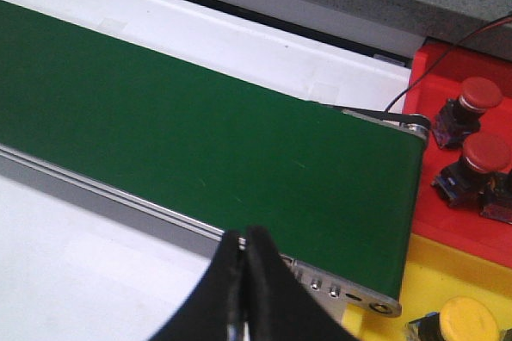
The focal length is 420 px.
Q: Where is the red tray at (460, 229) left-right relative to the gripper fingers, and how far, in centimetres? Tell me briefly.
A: Taken left-right from the claw, the red tray at (460, 229) is located 20.1 centimetres right.
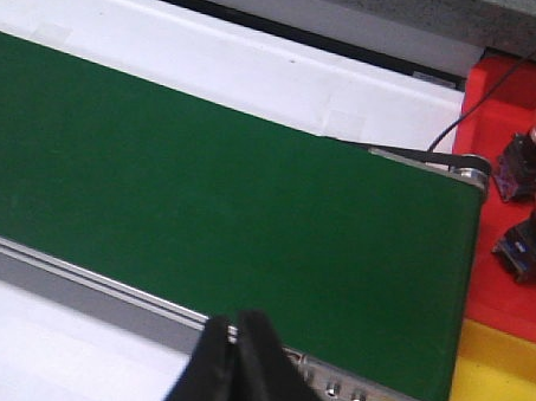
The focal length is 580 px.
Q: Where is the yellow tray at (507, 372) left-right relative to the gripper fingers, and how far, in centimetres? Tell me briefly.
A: Taken left-right from the claw, the yellow tray at (507, 372) is located 17.0 centimetres right.
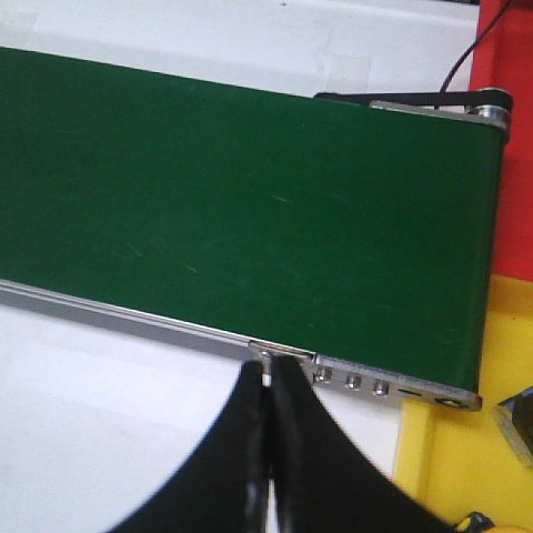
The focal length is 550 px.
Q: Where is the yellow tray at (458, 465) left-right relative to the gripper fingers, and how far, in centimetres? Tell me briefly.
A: Taken left-right from the claw, the yellow tray at (458, 465) is located 10.3 centimetres right.
